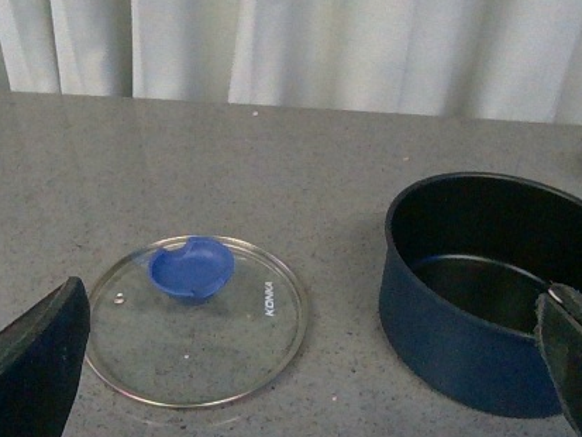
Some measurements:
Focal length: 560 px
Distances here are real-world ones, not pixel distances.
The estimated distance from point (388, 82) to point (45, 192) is 42.1 centimetres.
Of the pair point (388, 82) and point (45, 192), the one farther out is point (388, 82).
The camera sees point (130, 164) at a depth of 60.1 centimetres.
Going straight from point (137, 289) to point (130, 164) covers 20.6 centimetres.
